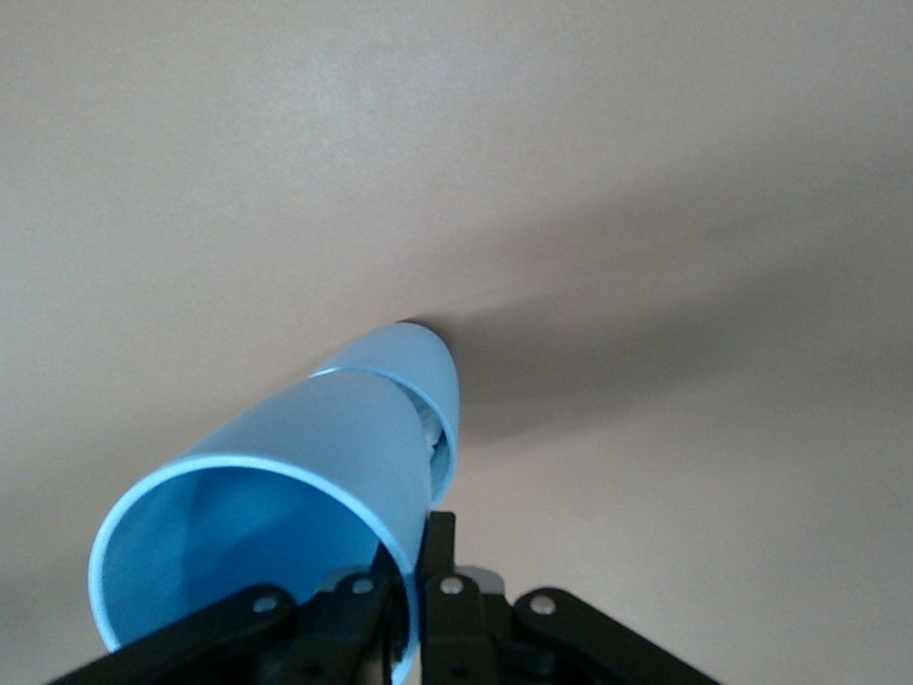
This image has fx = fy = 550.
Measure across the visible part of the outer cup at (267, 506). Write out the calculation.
Real size ≈ 7.0 cm
Edge pixels: (129, 491), (424, 524)
Size in pixels = sqrt((424 - 129)^2 + (524 - 491)^2) = 297 px
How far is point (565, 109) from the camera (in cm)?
27.8
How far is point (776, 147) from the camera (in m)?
0.274
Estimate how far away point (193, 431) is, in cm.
36.3
